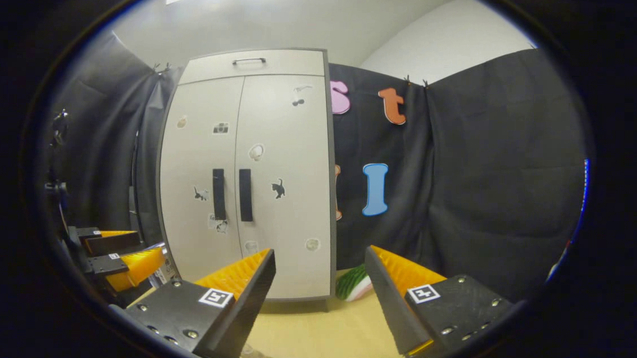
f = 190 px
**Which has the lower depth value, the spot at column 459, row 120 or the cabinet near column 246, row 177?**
cabinet near column 246, row 177

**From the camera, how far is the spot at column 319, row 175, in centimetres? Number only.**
50.1

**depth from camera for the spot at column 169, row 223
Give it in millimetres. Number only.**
398

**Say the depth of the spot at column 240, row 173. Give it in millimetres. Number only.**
449

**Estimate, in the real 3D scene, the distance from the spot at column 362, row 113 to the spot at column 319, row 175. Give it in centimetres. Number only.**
64.1

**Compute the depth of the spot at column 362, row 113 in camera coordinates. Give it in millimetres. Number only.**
929

